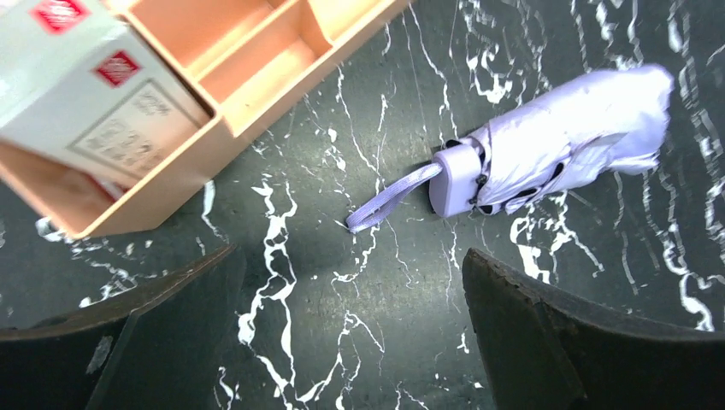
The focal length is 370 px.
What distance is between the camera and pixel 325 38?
221 millimetres

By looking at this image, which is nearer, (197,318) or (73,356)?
(73,356)

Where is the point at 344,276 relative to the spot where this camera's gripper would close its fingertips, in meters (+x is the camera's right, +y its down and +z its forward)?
(-0.006, 0.031, 0.115)

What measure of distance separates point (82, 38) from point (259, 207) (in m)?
0.148

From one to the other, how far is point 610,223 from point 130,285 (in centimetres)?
36.8

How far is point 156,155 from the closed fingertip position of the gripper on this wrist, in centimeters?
11.1

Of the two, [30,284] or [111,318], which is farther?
[30,284]

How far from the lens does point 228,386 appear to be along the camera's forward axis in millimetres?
248

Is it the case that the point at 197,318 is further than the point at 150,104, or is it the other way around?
the point at 150,104

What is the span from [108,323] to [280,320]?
0.632ft

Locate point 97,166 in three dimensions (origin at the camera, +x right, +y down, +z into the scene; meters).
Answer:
(-0.111, -0.018, 0.157)

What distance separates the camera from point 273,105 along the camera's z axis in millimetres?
218

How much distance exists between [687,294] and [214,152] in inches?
15.73

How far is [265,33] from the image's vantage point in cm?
20.5

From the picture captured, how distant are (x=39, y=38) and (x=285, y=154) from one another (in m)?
0.152

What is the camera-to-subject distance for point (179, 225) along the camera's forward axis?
24.5cm

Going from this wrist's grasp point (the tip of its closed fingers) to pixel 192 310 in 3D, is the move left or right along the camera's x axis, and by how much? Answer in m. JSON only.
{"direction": "left", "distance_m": 0.044}

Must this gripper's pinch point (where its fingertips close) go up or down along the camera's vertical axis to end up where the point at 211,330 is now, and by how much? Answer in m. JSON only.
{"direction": "down", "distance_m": 0.021}

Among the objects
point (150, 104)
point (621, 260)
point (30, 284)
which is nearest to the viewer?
point (150, 104)

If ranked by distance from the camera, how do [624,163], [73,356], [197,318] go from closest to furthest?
1. [73,356]
2. [197,318]
3. [624,163]

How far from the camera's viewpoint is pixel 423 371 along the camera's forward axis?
0.897ft

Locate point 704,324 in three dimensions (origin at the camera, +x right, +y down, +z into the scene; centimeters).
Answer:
(30.5, 10.2, 32.1)

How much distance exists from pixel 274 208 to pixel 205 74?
9.8 centimetres

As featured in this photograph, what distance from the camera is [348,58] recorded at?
10.56 inches

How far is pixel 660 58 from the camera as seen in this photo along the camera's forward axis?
31.9 cm

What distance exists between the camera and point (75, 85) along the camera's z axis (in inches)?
4.86

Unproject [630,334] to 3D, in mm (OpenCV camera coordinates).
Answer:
(46, 21, 61)
